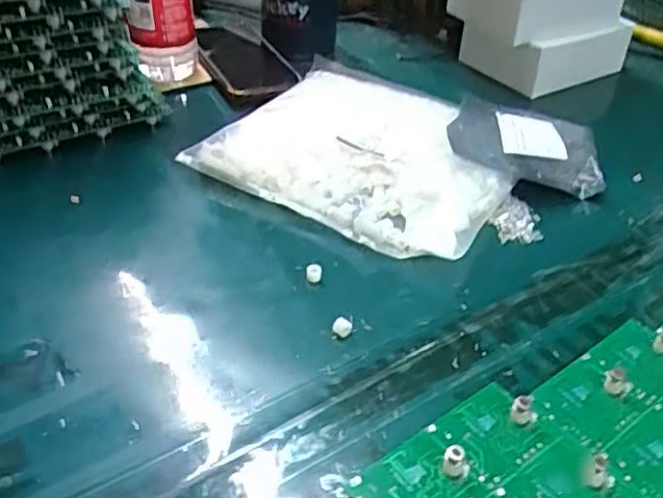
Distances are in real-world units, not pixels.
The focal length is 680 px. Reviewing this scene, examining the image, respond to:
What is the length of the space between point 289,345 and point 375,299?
0.235 feet

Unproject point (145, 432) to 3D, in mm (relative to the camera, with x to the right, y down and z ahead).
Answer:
(-96, 95, 349)

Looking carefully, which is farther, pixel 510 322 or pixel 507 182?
pixel 507 182

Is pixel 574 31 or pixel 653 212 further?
pixel 574 31

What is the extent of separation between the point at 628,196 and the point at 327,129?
24.7 centimetres

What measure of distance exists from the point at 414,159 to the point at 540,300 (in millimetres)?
154

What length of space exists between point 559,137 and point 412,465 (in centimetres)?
34.7

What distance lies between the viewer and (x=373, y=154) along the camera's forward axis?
54.2 centimetres

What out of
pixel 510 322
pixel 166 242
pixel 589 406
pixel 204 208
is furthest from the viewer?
pixel 204 208

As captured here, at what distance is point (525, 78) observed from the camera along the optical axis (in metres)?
0.68

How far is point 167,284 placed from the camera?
0.43m

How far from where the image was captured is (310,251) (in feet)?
1.58

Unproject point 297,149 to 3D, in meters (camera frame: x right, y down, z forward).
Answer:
(-0.028, -0.080, 0.545)

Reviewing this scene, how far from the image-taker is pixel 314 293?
44.5 centimetres

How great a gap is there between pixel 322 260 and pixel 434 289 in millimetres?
78

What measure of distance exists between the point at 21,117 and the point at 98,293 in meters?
0.20

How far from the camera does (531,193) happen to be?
0.54 m

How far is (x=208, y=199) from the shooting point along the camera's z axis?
0.53m

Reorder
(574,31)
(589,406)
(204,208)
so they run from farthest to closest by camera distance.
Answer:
(574,31)
(204,208)
(589,406)

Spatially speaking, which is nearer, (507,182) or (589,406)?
(589,406)

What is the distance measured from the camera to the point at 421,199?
0.50 metres

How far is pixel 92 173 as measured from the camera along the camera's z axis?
1.775 ft

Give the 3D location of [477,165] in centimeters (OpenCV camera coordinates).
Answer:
(11.4, -6.6, 53.2)
